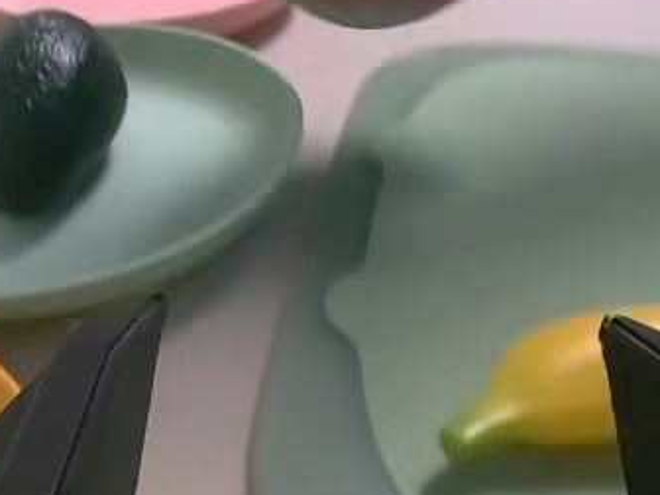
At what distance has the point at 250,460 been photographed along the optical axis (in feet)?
0.69

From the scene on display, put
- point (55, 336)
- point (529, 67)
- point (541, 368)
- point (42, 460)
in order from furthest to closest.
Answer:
1. point (529, 67)
2. point (55, 336)
3. point (541, 368)
4. point (42, 460)

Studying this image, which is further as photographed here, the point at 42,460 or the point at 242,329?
the point at 242,329

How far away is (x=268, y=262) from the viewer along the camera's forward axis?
27.6 cm

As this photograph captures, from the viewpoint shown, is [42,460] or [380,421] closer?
[42,460]

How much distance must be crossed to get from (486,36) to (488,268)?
0.20m

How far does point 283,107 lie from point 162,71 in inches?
3.23

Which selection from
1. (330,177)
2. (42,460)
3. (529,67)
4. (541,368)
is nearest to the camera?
(42,460)

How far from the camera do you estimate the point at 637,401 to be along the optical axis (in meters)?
0.11

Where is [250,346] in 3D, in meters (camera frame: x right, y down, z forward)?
(-0.025, 0.031, 0.243)

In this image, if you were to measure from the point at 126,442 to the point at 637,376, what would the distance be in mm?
73

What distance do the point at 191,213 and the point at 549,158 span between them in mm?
150

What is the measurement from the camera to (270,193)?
0.27m

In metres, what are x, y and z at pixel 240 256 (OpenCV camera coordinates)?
(-0.032, 0.003, 0.278)

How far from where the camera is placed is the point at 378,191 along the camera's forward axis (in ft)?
1.01

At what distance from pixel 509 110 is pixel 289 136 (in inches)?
4.57

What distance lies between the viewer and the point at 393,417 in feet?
0.72

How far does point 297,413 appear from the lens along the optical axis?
8.69 inches

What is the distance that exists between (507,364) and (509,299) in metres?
0.06

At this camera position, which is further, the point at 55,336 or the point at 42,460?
the point at 55,336

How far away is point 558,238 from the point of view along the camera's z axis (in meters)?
0.28

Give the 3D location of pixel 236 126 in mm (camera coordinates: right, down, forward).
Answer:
(-41, -52, 340)

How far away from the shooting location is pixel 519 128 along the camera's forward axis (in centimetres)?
34.6
